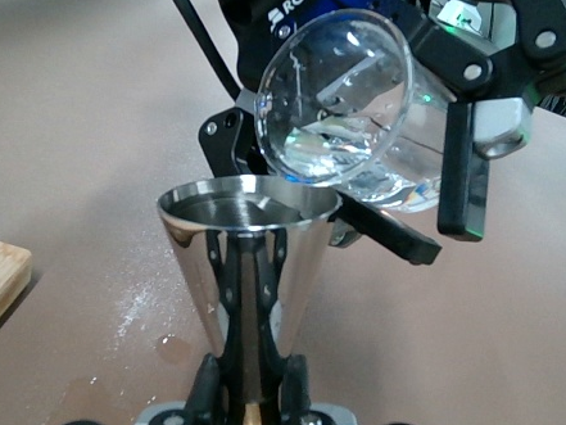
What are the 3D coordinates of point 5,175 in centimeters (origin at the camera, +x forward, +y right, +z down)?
(31.1, -17.4, -2.4)

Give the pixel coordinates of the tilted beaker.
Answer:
(335, 104)

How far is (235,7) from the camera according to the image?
0.208 m

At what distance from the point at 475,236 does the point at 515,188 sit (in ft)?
1.689

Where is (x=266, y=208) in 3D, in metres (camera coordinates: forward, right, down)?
(0.145, -0.005, -0.001)

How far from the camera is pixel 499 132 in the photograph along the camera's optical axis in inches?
5.90

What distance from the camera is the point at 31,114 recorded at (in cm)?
38.3

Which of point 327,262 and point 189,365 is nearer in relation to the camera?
point 189,365

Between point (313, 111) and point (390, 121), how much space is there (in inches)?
1.16

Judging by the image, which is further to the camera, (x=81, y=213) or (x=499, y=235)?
(x=499, y=235)

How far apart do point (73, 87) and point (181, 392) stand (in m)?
0.330

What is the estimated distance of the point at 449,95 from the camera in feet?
0.542

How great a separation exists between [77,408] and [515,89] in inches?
7.88

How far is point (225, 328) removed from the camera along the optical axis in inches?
4.87

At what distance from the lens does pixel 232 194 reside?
144mm

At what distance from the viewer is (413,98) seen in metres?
0.151

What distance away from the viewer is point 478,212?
5.88 inches

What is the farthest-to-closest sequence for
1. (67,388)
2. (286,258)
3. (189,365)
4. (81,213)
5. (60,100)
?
(60,100), (81,213), (189,365), (67,388), (286,258)

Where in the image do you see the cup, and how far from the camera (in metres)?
(243, 253), 0.113 metres
